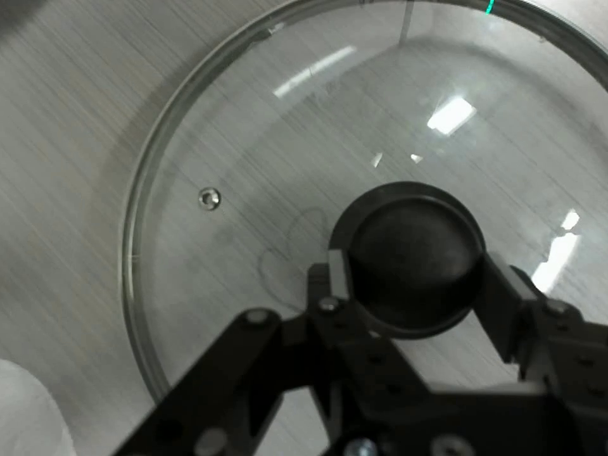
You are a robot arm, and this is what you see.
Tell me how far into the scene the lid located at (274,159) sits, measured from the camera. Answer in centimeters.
Roughly 23 centimeters

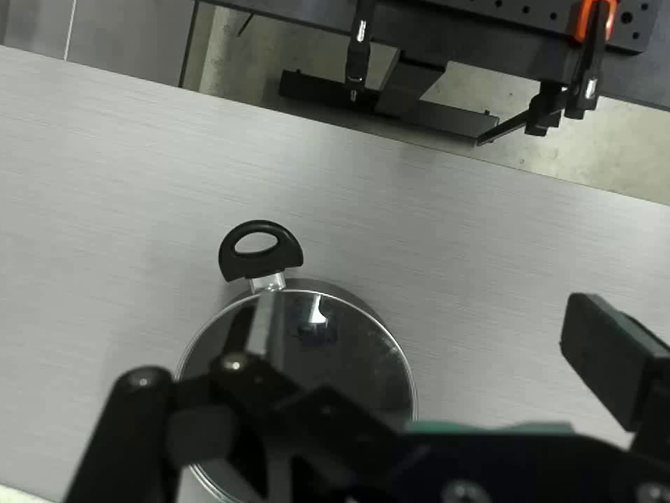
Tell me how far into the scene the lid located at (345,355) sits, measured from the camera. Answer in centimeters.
Roughly 52 centimeters

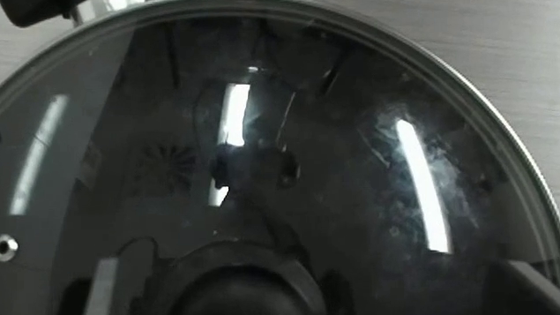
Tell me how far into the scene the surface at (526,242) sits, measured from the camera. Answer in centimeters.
Roughly 23 centimeters

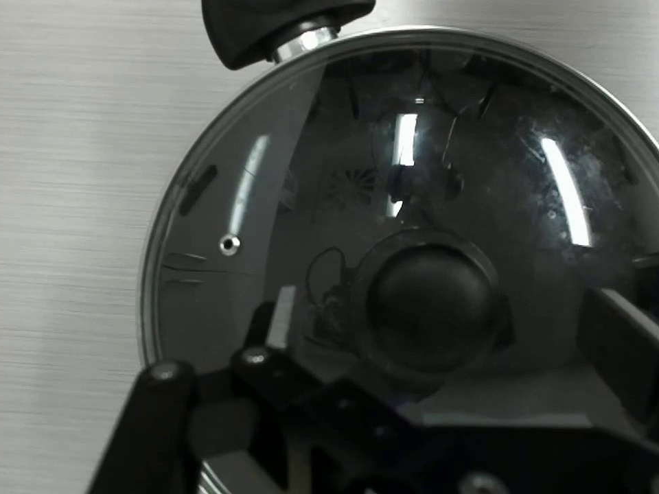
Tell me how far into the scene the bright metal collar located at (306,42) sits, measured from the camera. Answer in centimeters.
Roughly 24 centimeters

